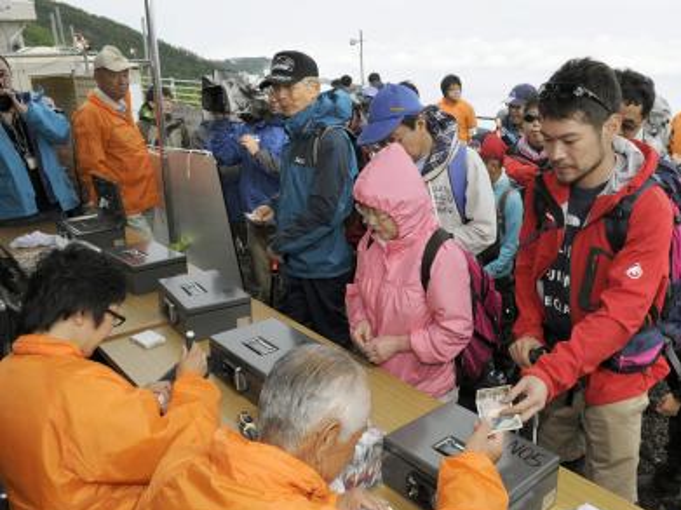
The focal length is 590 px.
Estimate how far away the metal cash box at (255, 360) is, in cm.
203.9
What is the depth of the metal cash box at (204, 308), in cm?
246.3
